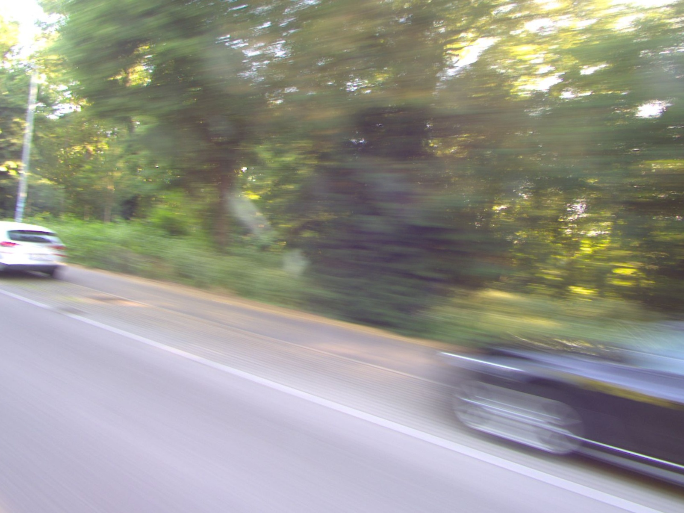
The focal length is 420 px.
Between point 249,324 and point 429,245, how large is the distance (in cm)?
431

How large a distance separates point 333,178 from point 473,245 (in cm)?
362

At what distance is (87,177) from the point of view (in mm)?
27010

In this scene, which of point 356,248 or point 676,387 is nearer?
point 676,387

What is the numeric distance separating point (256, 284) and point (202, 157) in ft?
15.5

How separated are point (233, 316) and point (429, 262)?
451 centimetres

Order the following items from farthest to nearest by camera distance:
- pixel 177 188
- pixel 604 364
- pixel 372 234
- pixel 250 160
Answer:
pixel 250 160 > pixel 177 188 > pixel 372 234 > pixel 604 364

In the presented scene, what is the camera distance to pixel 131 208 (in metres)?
39.9

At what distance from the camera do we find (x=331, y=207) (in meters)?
9.53

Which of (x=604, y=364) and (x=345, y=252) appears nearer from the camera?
(x=604, y=364)

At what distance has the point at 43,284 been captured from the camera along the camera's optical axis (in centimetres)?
1108

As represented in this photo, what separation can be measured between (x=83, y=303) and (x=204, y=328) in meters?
3.21

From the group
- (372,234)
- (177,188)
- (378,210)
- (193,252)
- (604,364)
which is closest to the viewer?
(604,364)

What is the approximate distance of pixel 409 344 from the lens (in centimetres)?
845

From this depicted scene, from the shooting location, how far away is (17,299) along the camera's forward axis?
8.89 metres

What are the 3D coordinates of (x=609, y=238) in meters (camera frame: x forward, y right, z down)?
(7.36, 4.68, -0.30)

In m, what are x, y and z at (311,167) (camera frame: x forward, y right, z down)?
(10.97, -0.79, -2.20)

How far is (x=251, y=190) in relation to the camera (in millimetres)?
35094

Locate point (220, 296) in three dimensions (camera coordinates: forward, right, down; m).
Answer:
(12.35, -3.55, 1.13)

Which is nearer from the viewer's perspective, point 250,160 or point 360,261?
point 360,261

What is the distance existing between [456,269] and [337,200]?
3178mm

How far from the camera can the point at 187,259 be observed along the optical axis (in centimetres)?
1386

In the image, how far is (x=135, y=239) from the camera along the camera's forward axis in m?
17.5
